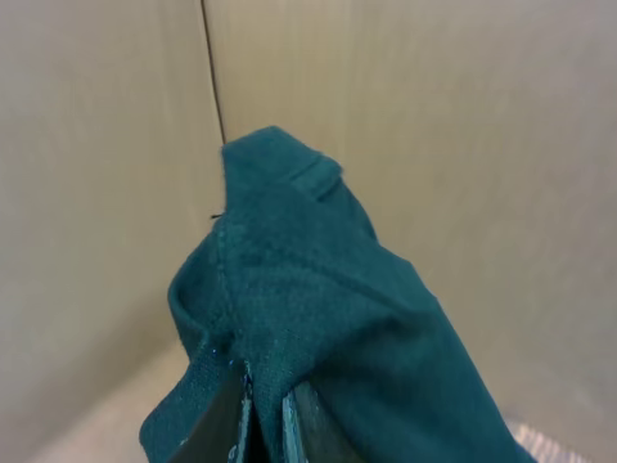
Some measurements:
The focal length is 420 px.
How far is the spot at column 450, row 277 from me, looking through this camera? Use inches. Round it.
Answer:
17 in
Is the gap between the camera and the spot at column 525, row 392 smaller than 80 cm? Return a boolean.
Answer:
true
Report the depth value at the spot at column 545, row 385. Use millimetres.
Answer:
419 mm
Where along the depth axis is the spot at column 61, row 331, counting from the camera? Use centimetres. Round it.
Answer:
42 cm
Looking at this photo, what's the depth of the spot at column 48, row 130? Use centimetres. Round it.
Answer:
35 cm
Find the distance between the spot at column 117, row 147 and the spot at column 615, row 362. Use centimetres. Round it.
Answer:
49 cm
